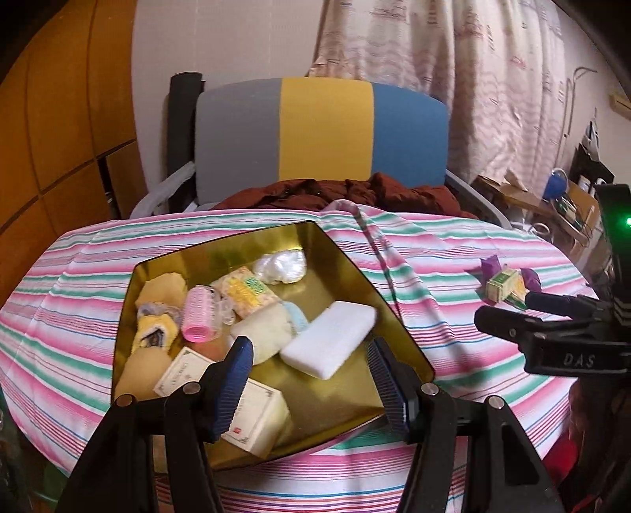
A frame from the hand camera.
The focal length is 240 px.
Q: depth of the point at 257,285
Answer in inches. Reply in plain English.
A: The camera is separated from the point at 257,285 by 11.6 inches.
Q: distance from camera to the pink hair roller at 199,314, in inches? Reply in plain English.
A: From the lens, the pink hair roller at 199,314 is about 9.5 inches away.
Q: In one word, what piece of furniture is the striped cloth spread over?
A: Table
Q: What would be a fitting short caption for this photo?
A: Robot grippers facing assorted items
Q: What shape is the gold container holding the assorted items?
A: It is a shallow rectangle with raised edges.
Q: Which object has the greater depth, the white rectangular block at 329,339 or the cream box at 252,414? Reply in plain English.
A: Comparing the white rectangular block at 329,339 with the cream box at 252,414, the object at greater depth is the white rectangular block.
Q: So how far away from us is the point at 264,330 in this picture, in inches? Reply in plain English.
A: Relative to the camera, the point at 264,330 sits at a depth of 8.3 inches.
